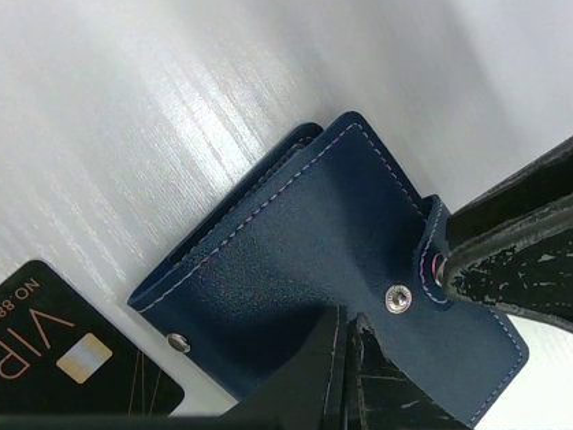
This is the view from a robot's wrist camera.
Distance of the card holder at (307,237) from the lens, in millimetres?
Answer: About 148 millimetres.
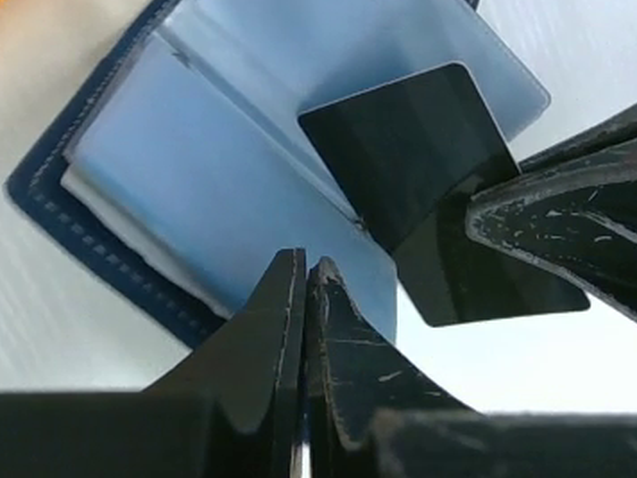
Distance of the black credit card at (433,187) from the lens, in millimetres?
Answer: About 185 millimetres.
